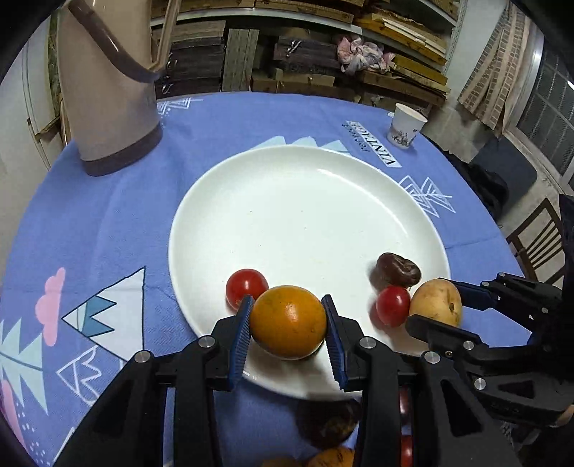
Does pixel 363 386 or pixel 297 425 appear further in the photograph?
pixel 297 425

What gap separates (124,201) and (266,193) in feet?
0.581

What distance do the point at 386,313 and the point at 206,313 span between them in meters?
0.129

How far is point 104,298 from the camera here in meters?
0.145

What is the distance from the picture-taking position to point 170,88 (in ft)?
2.857

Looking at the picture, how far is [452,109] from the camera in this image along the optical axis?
1038 millimetres

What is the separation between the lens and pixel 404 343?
0.491 feet

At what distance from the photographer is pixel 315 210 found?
23.2 centimetres

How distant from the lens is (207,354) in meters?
0.070

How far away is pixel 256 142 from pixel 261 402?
1.062ft

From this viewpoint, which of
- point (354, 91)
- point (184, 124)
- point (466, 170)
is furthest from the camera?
point (354, 91)

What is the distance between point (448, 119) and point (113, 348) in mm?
1941

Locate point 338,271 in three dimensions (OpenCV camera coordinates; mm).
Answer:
(45, 23, 195)

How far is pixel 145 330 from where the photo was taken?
0.141 m

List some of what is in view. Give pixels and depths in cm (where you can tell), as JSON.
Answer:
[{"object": "orange fruit", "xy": [288, 322], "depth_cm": 9.4}, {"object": "chair", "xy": [538, 241]}, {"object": "dark brown fruit", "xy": [396, 269], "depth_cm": 16.3}, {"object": "white plate", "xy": [305, 216], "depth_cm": 22.5}, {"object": "beige thermos jug", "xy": [108, 90]}, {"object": "paper cup", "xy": [407, 126], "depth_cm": 34.8}]

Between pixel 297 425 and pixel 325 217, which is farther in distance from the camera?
pixel 325 217

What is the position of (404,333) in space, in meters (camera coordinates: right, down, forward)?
(0.099, 0.075, 0.159)

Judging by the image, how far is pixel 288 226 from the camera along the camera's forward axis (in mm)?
215
